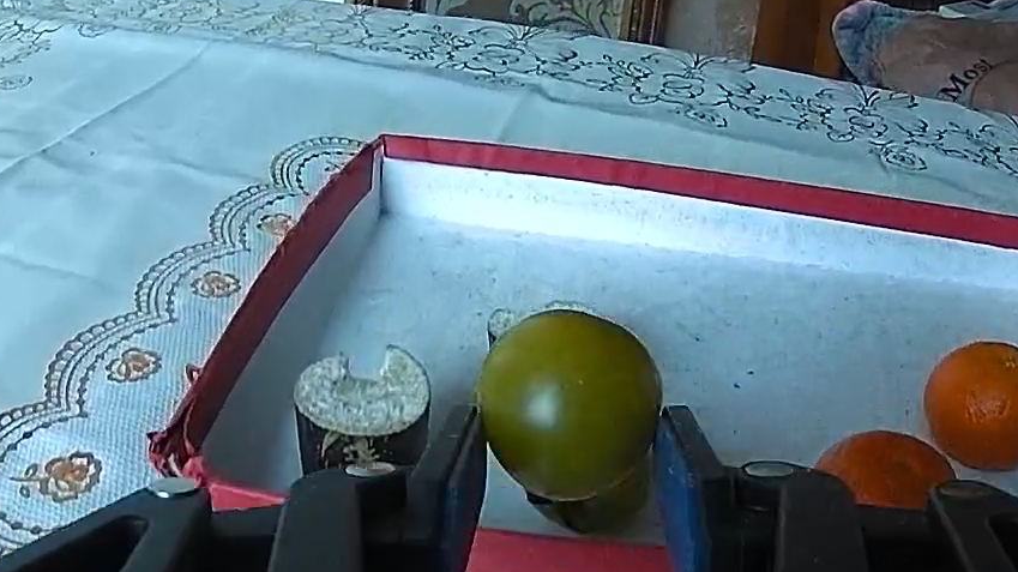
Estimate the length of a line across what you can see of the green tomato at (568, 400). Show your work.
Real span ≈ 3.2 cm
Opposite edges: (518, 324), (620, 477)
Apparent span = √((620 − 518)² + (477 − 324)²) = 184 px
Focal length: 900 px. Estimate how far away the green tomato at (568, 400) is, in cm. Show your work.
Depth = focal length × real span / apparent span = 900 × 3.2 / 184 = 15.7 cm
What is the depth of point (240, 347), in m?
0.235
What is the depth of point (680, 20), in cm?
119.1
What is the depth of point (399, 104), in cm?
46.9
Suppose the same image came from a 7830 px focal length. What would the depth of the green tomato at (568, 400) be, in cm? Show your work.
Depth = focal length × real span / apparent span = 7830 × 3.2 / 184 = 136.2 cm
